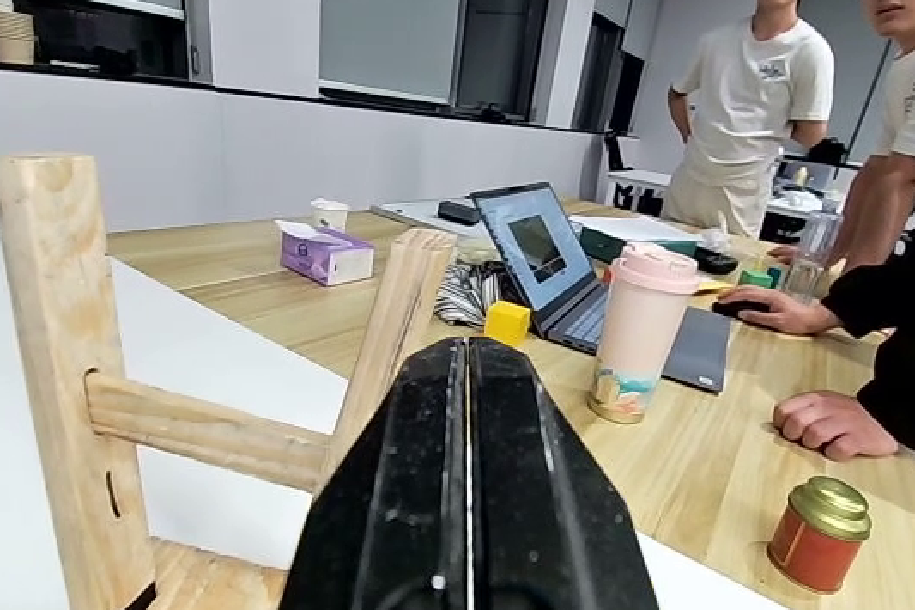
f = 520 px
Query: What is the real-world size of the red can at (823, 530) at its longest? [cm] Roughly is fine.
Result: Somewhere around 7 cm.
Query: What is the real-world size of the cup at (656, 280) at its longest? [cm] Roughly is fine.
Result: Somewhere around 17 cm.
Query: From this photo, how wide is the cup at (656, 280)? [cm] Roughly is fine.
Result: Around 7 cm, I'd say.
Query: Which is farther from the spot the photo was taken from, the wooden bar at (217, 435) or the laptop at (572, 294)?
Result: The laptop, I'd say.
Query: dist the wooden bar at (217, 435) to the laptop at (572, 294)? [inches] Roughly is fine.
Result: It comes to 26 in.
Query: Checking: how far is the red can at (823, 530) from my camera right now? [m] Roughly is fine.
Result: Approximately 0.34 m.
